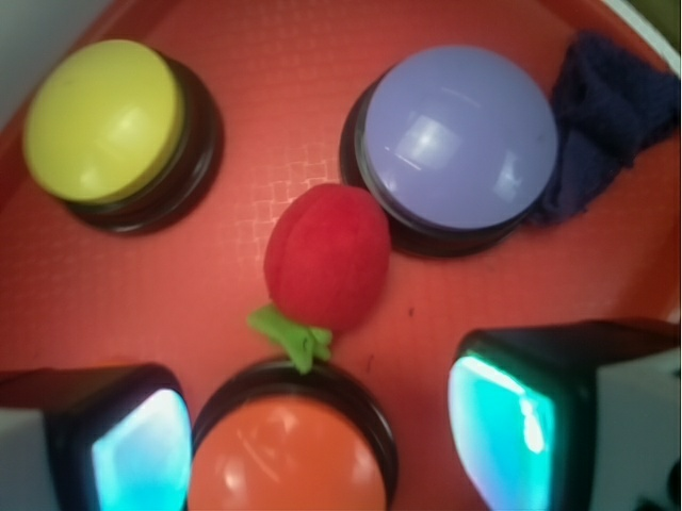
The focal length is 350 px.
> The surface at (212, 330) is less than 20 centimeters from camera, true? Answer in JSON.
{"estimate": true}
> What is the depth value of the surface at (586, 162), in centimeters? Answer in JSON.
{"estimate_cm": 13.6}
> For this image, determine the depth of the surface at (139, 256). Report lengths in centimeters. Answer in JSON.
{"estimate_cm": 16.3}
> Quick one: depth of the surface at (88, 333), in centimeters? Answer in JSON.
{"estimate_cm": 16.1}
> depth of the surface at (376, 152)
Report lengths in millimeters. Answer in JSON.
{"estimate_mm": 127}
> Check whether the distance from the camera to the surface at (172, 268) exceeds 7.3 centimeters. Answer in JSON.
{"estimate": true}
